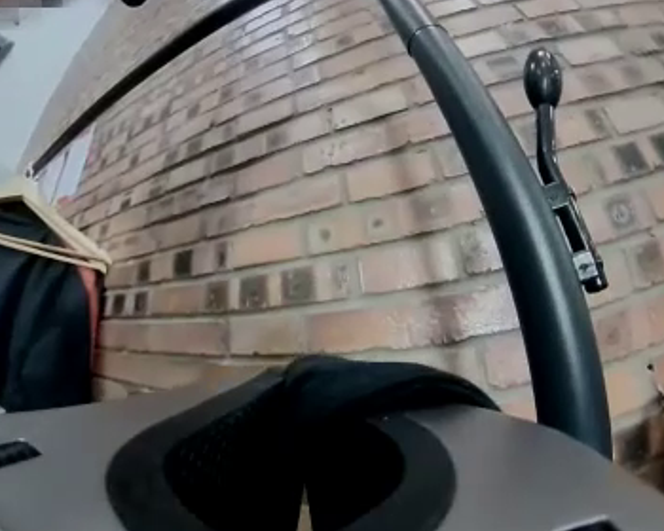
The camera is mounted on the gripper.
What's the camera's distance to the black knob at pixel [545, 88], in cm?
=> 10.3 centimeters
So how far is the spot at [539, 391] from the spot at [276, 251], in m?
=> 0.361 meters
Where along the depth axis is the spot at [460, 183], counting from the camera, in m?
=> 0.342 meters
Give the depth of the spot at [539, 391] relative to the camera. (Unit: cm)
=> 8.8 centimeters
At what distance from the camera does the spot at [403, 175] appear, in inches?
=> 14.5 inches
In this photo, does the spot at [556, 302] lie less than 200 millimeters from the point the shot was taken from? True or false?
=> true
